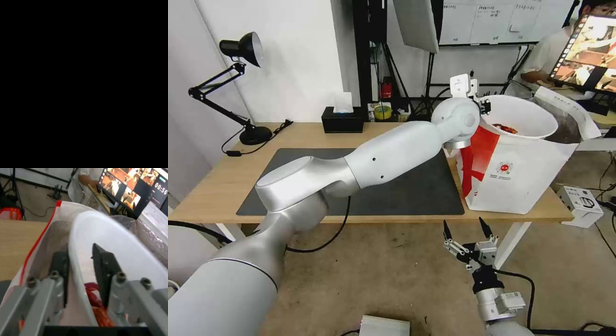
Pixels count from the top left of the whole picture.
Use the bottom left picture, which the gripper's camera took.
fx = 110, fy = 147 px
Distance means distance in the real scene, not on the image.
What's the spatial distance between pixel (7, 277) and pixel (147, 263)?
40.4 cm

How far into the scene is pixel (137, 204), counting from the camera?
116.3 cm

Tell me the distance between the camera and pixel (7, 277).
35.9 cm

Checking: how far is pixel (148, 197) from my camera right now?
113.2 cm

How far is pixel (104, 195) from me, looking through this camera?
147.8 cm

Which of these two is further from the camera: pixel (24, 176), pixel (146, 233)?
pixel (24, 176)

